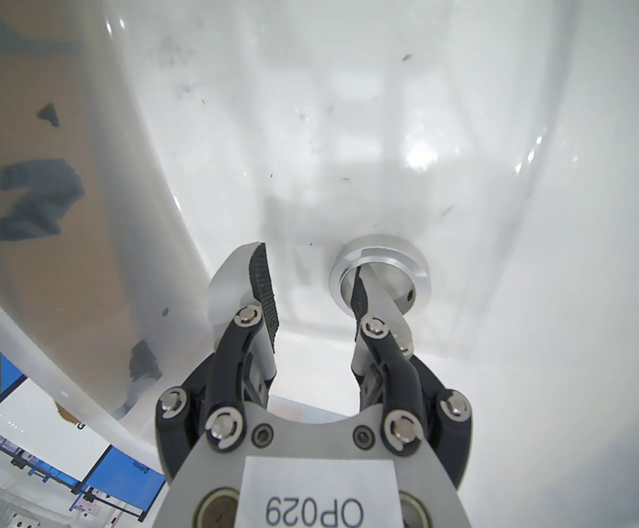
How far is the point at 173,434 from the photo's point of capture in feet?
0.202

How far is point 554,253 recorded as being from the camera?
3.84 inches

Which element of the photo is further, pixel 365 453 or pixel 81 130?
pixel 81 130

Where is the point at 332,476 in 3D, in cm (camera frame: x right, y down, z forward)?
(0.5, 4.5, 5.0)

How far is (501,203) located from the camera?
0.308 ft

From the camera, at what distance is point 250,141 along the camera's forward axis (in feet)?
0.357

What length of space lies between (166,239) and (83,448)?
3.824 metres

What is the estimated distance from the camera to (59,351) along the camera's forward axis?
0.095 metres

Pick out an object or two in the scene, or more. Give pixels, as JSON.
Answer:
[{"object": "clear bin", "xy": [499, 150]}, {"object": "silver ring", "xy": [399, 255]}]

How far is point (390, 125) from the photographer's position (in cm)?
9.1

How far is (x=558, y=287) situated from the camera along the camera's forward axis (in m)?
0.105

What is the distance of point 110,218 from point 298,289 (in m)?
0.105

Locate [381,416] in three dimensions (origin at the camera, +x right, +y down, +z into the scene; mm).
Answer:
(19, 39, 62)

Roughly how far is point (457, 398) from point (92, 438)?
3929 millimetres

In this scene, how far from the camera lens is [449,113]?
0.083 metres

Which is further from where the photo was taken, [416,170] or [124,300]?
[124,300]

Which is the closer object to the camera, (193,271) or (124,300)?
(124,300)

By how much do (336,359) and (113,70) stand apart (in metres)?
0.208
